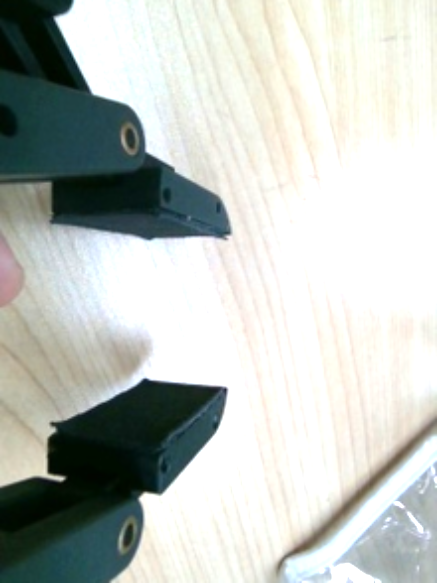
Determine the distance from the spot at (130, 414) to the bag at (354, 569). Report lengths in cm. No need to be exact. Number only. 17
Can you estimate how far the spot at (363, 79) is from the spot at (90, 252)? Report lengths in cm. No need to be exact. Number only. 12
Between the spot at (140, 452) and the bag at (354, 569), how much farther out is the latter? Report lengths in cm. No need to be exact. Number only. 12
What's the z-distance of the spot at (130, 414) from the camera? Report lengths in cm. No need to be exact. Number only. 8
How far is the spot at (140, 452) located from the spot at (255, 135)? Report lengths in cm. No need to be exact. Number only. 10
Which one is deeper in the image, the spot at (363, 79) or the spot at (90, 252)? spot at (363, 79)
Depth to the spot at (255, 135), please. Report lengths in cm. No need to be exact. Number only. 12
